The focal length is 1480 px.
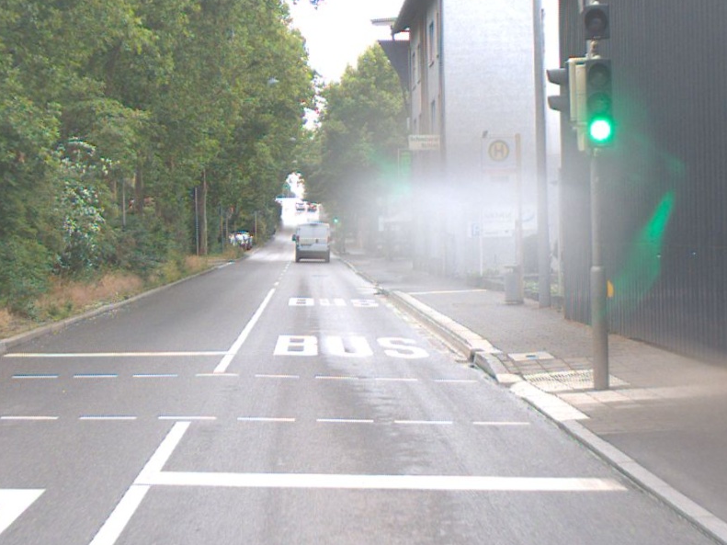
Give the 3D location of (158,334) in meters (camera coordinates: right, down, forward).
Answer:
(-3.42, 0.99, 24.75)

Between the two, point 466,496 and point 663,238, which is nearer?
point 466,496

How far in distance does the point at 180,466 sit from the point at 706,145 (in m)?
8.62

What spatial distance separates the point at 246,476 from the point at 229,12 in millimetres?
42822

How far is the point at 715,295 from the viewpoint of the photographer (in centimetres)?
1645

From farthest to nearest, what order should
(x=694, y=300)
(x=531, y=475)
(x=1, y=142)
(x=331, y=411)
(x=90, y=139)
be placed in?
(x=90, y=139)
(x=1, y=142)
(x=694, y=300)
(x=331, y=411)
(x=531, y=475)

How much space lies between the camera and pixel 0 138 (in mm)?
25510

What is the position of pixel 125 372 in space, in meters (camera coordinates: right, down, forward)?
(-2.80, 1.12, 17.47)

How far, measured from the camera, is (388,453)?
10.9 metres

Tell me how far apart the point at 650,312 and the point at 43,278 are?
526 inches

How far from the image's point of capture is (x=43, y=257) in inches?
1081

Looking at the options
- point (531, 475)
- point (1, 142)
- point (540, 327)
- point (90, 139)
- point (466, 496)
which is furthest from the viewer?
point (90, 139)

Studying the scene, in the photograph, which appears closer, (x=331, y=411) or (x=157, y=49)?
(x=331, y=411)

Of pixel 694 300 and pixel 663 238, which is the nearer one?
pixel 694 300

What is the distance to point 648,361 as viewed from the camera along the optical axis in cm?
1733

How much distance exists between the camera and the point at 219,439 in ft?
38.5

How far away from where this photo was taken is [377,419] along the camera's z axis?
43.4 ft

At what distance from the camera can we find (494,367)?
59.9 feet

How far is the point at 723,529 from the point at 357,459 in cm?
336

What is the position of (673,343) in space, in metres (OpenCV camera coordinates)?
(3.86, 0.84, 18.58)

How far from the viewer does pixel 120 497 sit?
900cm

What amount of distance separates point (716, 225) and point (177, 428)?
706cm

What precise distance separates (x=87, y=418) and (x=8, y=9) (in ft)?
64.6
